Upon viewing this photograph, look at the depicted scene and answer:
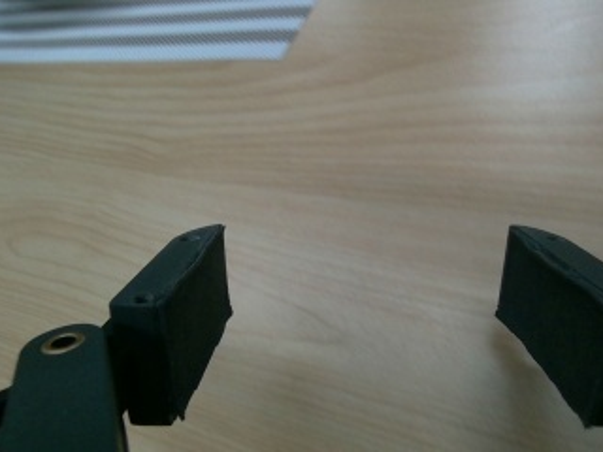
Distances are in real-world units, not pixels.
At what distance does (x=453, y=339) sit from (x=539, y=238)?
4.2 cm

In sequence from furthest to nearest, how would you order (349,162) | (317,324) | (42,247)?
1. (42,247)
2. (349,162)
3. (317,324)

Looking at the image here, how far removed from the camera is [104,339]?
6.7 cm

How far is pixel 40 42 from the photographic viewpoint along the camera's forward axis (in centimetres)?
29.7

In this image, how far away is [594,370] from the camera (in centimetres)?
6.3

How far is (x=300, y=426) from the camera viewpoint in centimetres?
11.2

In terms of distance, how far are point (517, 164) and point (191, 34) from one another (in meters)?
0.201

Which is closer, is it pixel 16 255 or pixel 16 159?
pixel 16 255

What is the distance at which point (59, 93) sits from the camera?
0.824 feet

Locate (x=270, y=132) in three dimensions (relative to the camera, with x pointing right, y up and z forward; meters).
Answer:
(-0.013, 0.041, 0.181)

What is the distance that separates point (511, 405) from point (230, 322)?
0.085m

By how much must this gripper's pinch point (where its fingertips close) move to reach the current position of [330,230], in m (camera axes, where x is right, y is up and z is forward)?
(-0.007, 0.005, 0.032)

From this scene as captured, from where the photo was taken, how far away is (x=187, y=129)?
0.650 feet

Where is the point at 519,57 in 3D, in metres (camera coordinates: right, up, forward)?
(0.092, 0.071, 0.165)

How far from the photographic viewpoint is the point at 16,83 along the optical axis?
27.2cm

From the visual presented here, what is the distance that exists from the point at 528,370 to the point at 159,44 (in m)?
0.254

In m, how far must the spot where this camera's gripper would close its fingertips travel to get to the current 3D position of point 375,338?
0.028

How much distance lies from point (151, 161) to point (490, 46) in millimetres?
160

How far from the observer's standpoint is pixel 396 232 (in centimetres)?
13.6

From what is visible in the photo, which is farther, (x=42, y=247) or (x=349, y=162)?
(x=42, y=247)

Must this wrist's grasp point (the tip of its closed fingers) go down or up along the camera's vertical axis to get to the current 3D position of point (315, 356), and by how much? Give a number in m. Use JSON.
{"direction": "down", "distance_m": 0.032}

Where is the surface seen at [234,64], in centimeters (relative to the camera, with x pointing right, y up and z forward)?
(-3.5, 8.5, 21.8)

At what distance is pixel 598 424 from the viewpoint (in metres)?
0.065

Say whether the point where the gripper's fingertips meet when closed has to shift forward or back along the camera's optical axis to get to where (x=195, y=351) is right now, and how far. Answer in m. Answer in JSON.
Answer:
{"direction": "back", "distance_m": 0.031}

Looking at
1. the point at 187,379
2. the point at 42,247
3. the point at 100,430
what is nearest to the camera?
the point at 100,430

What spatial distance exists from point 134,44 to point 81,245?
149 millimetres

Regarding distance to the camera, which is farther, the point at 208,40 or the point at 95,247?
the point at 208,40
